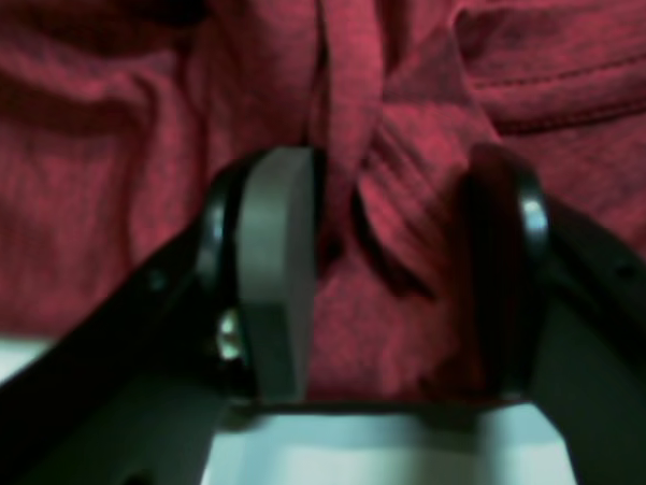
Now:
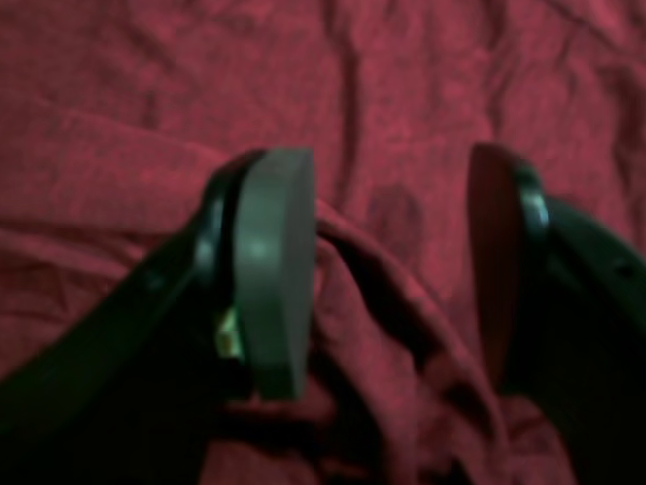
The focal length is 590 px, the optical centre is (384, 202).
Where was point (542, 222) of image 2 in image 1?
on the gripper
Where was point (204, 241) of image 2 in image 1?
on the gripper
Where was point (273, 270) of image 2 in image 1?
on the gripper
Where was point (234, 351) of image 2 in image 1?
on the gripper
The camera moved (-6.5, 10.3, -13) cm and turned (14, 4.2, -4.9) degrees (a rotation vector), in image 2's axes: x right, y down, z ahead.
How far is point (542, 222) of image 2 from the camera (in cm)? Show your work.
Match in image 1: it moves with the camera, so can't triangulate
Depth by eye: about 8.5 cm
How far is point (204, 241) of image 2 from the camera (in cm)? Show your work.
Match in image 1: it moves with the camera, so can't triangulate
Depth by eye: about 8.3 cm
